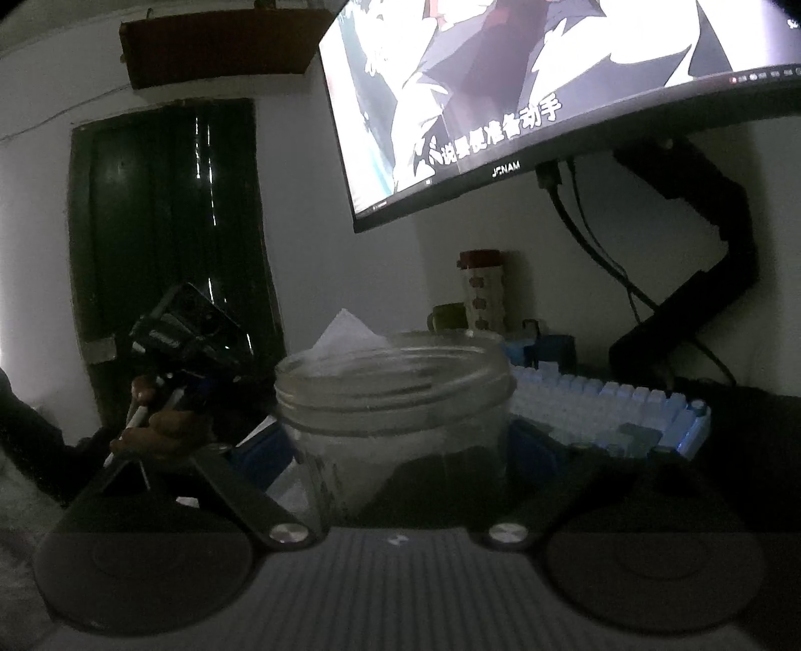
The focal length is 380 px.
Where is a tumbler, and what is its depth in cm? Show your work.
Pixel: (481, 291)
Endpoints: (463, 293), (504, 292)
Span in the image = √((504 − 463)² + (293 − 292)²) = 41 px
Actual span ≈ 7.6 cm
Depth = focal length × actual span / span in the image = 380 × 7.6 / 41 = 70.4 cm
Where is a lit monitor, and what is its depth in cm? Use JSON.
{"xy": [551, 90], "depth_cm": 22.5}
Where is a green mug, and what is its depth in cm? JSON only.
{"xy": [448, 316], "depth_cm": 75.1}
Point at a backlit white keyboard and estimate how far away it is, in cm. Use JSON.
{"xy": [611, 406], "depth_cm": 32.6}
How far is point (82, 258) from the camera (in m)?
1.034
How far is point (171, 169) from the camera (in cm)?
117.9
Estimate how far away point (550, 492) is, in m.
0.071
